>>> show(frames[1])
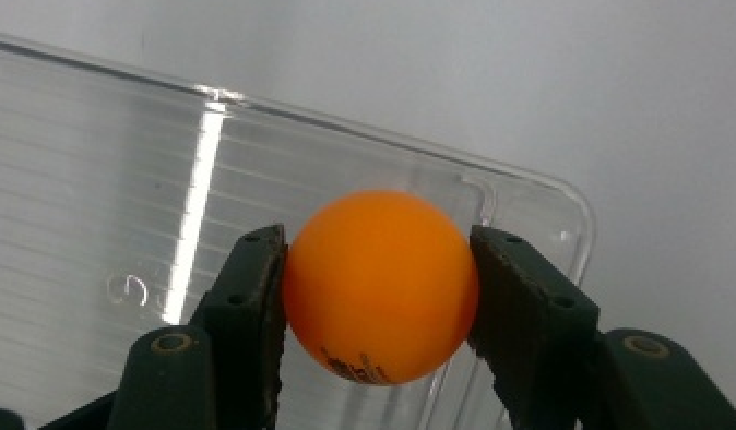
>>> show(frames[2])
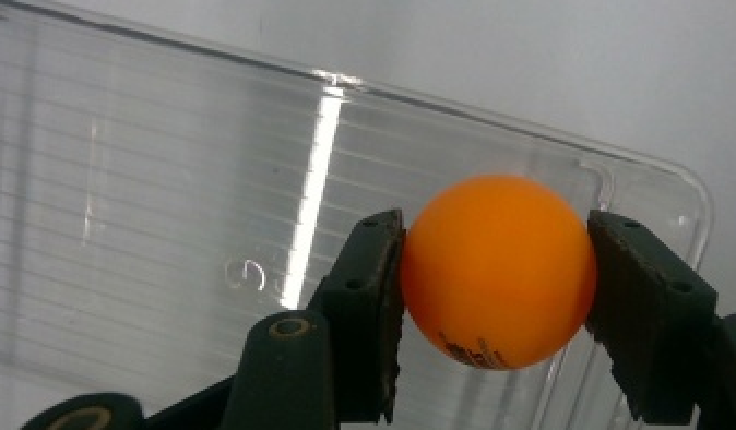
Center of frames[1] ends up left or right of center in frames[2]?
right
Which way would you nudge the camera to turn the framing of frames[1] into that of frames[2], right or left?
left
